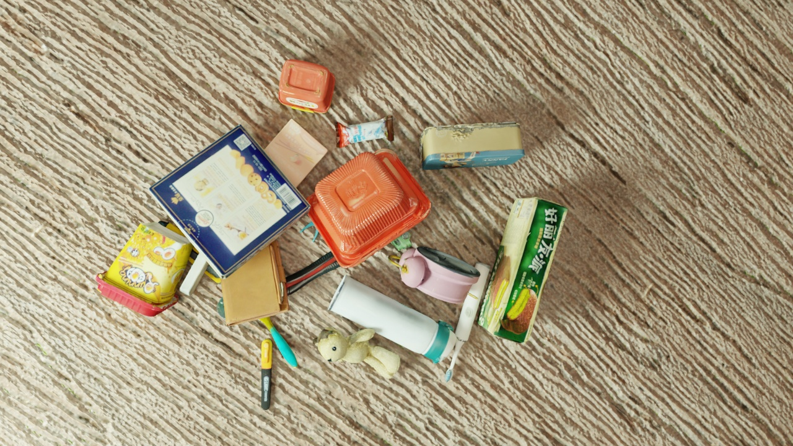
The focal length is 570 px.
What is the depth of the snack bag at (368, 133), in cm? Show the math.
Edges: (337, 135), (393, 128)
True span: about 9.9 cm
Span in the image = sqrt((393 - 337)^2 + (135 - 128)^2) = 56 px
Depth = focal length * true span / span in the image = 570 * 9.9 / 56 = 100.8 cm
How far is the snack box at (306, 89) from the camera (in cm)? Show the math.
Edges: (279, 80), (333, 91)
True span: about 9.3 cm
Span in the image = sqrt((333 - 279)^2 + (91 - 80)^2) = 55 px
Depth = focal length * true span / span in the image = 570 * 9.3 / 55 = 96.4 cm
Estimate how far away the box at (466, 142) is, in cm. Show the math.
Edges: (420, 148), (521, 142)
True span: about 17.5 cm
Span in the image = sqrt((521 - 420)^2 + (148 - 142)^2) = 101 px
Depth = focal length * true span / span in the image = 570 * 17.5 / 101 = 98.8 cm
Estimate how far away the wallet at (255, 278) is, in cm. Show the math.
Edges: (273, 241), (287, 310)
True span: about 11.9 cm
Span in the image = sqrt((287 - 273)^2 + (310 - 241)^2) = 70 px
Depth = focal length * true span / span in the image = 570 * 11.9 / 70 = 96.9 cm
